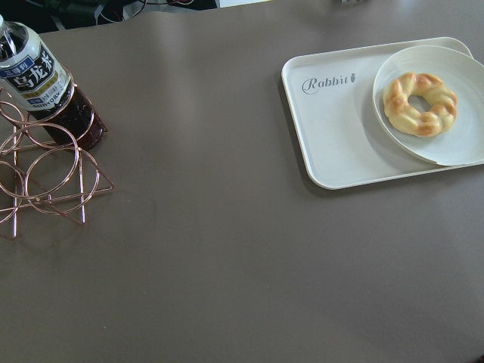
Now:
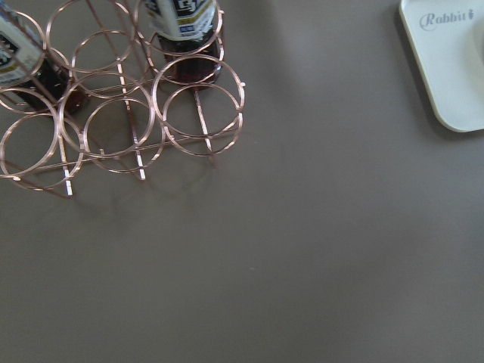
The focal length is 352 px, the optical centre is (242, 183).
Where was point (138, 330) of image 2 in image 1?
out of view
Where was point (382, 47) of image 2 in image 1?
[262, 110]
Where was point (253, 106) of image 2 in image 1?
[131, 165]
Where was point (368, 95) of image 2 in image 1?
[245, 155]
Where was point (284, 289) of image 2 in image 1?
[139, 350]
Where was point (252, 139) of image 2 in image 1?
[127, 198]
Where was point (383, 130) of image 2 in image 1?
[256, 188]
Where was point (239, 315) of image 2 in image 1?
out of view
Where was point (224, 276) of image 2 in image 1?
[79, 335]
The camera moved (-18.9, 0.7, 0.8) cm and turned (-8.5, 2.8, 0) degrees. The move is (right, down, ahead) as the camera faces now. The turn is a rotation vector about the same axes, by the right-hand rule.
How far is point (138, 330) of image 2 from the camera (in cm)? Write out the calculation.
Same point in image 1: out of view, so can't triangulate
Depth by eye ≈ 39.7 cm
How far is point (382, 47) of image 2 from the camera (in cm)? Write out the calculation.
Same point in image 1: (262, 110)
Lens distortion: small
Corrected for the turn = (262, 110) rotated by (8.5, -2.8, 0) degrees = (245, 54)
Parallax in x = 245 - 382 = -137 px
Pixels from centre = 245 - 242 = 3 px
Depth = (focal length * move right - pixels from centre * move ahead) / parallax = (352 * (-18.9) - 3 * 0.8) / (-137) = (-6652.8 - 2.4) / (-137) = -6655.2 / (-137) = 48.6 cm
